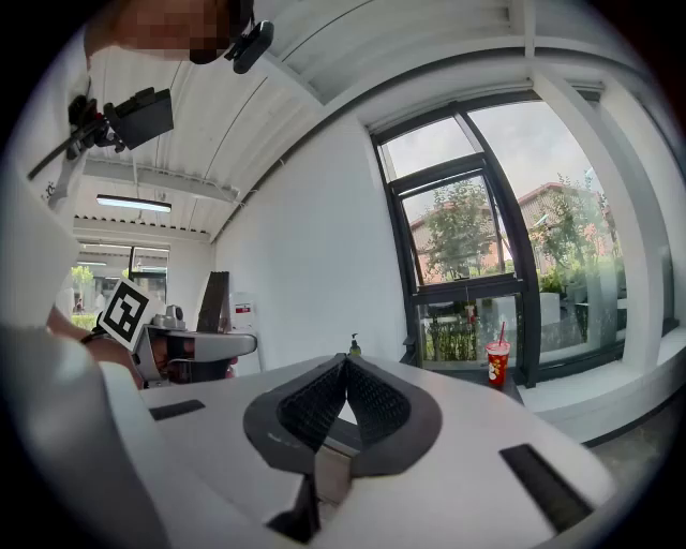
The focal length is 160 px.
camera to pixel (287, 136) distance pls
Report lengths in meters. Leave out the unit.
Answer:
1.277
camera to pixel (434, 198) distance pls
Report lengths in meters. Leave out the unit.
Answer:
1.032
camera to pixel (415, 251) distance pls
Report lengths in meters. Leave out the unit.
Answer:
1.108
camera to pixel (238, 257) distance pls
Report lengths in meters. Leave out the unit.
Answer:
2.148
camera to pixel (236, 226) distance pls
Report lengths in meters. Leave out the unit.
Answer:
2.306
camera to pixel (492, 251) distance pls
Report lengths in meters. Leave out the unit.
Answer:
0.810
